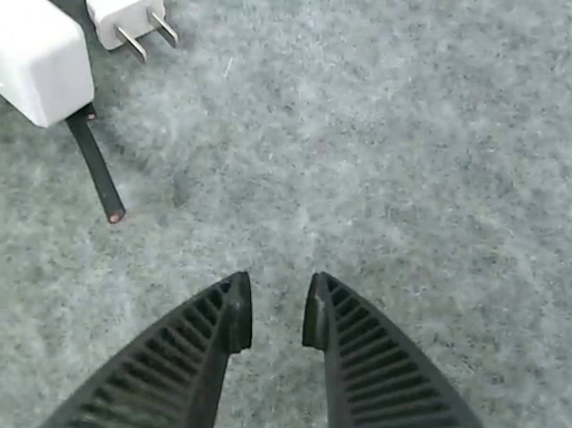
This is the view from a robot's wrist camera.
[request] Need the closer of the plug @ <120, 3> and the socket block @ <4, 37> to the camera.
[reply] The socket block.
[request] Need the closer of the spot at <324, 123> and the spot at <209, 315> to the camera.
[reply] The spot at <209, 315>.
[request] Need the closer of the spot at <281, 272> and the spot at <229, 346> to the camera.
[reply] The spot at <229, 346>.
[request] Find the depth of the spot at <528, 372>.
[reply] 168 mm.
